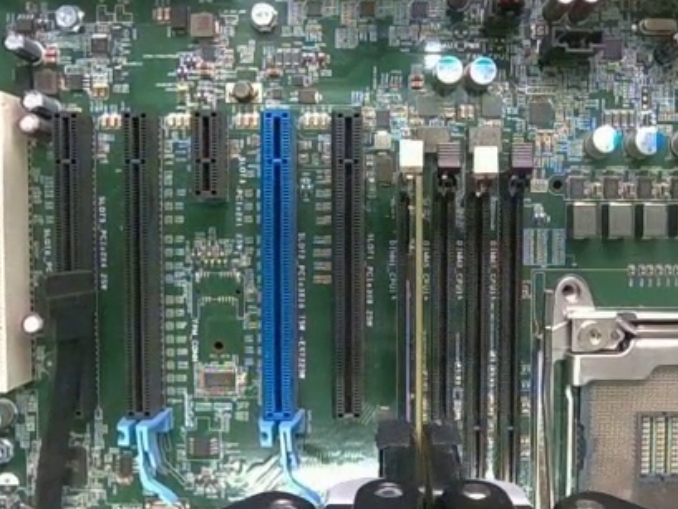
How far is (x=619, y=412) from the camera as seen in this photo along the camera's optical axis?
7.54 inches

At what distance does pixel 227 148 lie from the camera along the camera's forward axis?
0.650ft

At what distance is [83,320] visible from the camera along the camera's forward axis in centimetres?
18.5

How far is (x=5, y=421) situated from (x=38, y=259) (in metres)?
0.050

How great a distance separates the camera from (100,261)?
20.3 cm

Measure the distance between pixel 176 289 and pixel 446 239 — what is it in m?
0.083

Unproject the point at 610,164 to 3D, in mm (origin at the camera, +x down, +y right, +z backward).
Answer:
(-27, 82, -191)

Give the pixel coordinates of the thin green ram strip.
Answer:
[418, 290]

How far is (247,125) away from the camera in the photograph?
0.197m

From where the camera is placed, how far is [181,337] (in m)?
0.203

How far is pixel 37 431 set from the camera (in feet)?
0.680

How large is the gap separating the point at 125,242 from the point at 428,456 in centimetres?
11.3

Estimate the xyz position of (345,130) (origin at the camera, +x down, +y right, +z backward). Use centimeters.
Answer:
(-3.6, 0.2, -19.1)

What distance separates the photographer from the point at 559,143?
0.192 metres

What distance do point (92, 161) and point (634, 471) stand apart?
7.42 inches
